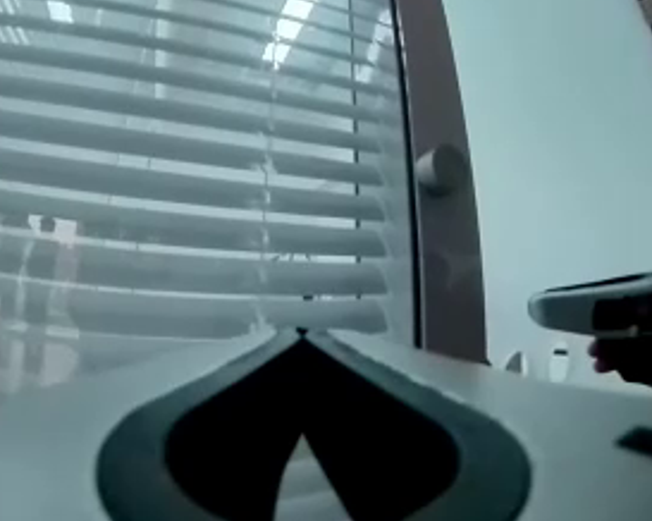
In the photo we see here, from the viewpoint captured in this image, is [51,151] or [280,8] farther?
[280,8]

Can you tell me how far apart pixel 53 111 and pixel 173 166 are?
7.2cm

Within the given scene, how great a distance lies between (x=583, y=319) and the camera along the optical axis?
215 millimetres

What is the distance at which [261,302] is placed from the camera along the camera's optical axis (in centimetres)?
18.8

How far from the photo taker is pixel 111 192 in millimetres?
160

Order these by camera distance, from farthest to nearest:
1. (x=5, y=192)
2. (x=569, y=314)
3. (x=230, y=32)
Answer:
(x=569, y=314), (x=230, y=32), (x=5, y=192)

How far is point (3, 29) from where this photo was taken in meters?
0.130

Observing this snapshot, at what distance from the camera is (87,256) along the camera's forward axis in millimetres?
155

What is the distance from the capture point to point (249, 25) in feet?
0.626

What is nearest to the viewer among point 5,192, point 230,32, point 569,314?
point 5,192

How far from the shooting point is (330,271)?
0.202 m

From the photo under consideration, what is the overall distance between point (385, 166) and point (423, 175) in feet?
0.086

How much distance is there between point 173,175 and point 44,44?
0.109 metres

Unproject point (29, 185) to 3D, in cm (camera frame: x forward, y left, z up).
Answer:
(14.4, 14.5, 2.8)

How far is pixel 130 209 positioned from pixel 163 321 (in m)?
0.057

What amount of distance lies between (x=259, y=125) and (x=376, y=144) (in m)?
0.074

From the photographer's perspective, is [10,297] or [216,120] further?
[216,120]

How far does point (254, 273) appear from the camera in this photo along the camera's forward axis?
18.7 cm

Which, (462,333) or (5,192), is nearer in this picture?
(5,192)

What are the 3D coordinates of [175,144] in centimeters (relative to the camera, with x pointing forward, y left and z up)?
(17.4, 8.0, 5.8)

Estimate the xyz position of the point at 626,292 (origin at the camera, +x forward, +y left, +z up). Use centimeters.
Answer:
(18.7, -17.6, -2.9)

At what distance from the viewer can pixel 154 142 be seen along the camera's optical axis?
0.554ft
